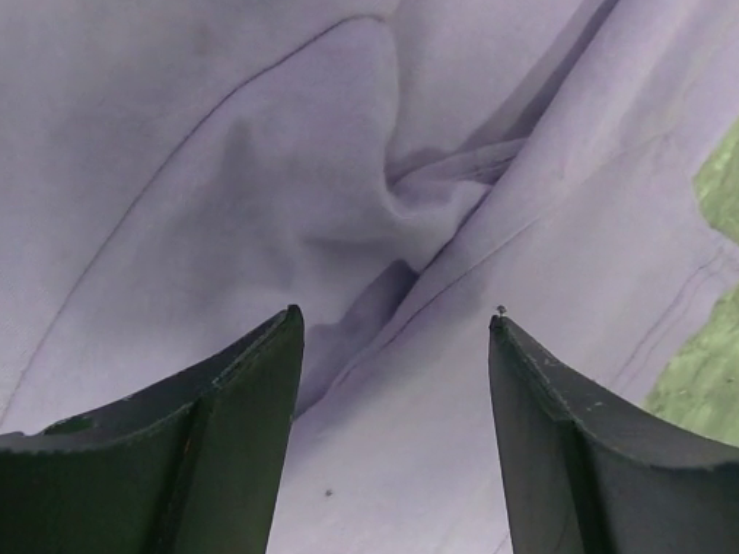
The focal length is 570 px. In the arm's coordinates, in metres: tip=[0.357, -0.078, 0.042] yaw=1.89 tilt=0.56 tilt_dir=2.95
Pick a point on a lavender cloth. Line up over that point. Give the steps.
Lavender cloth: at (401, 120)
Spot straight below the gripper: (372, 282)
Gap right in the image ≈ 0.011 m
Gap up in the image ≈ 0.048 m
Image right, in the arm's axes = (cos(yaw), sin(yaw)) = (cos(1.89), sin(1.89)) = (-0.314, 0.949)
Image up, in the arm's axes = (-sin(yaw), cos(yaw)) = (-0.949, -0.314)
Move = gap right × image right + gap up × image up = 0.011 × (-0.314, 0.949) + 0.048 × (-0.949, -0.314) = (-0.049, -0.005) m
Goal = tip + move = (0.357, -0.078) + (-0.049, -0.005) = (0.308, -0.083) m
Distance to move = √((-0.049)² + (-0.005)²) = 0.049 m
Already lined up (within 0.02 m)? 0.049 ≥ 0.02, so no
